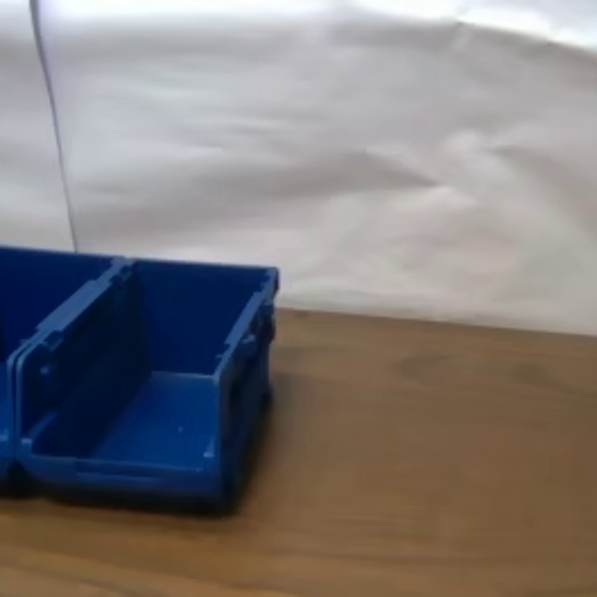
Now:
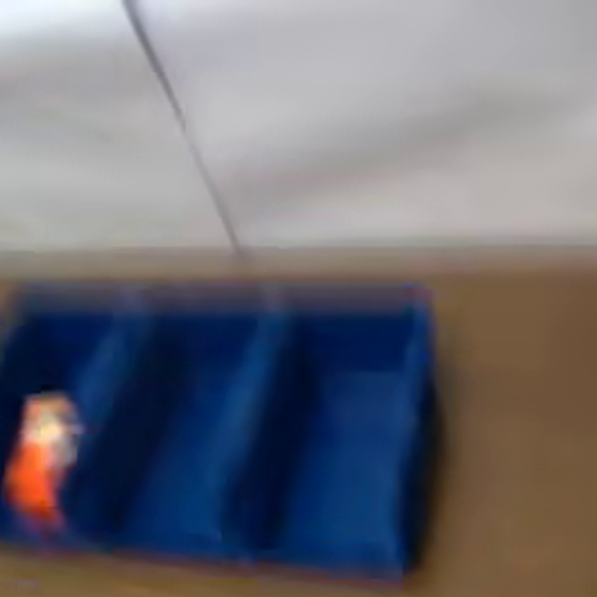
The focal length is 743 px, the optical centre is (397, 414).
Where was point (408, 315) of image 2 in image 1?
[255, 285]
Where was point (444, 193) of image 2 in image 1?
[300, 230]
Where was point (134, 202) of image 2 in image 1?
out of view
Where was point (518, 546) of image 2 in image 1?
[346, 503]
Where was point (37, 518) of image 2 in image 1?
out of view
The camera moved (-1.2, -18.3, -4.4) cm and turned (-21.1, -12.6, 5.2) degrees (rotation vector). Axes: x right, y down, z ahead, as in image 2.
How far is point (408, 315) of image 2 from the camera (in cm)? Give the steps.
Same point in image 1: (255, 285)
Lens distortion: small
Without the rotation = (255, 285) rotated by (21.1, 12.6, -5.2) degrees = (387, -17)
Shift in y = -17 - 315 = -332 px
Pixels from centre = -17 - 414 = -431 px
Depth = (focal length * move down - pixels from centre * move ahead) / shift = (743 * (-18.3) - (-431) * (-4.4)) / (-332) = (-13596.9 - 1896.4) / (-332) = -15493.3 / (-332) = 46.7 cm
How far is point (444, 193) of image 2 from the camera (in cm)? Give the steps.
Same point in image 1: (300, 230)
Lens distortion: small
Without the rotation = (300, 230) rotated by (21.1, 12.6, -5.2) degrees = (430, -100)
Shift in y = -100 - 193 = -293 px
Pixels from centre = -100 - 414 = -514 px
Depth = (focal length * move down - pixels from centre * move ahead) / shift = (743 * (-18.3) - (-514) * (-4.4)) / (-293) = (-13596.9 - 2261.6) / (-293) = -15858.5 / (-293) = 54.1 cm
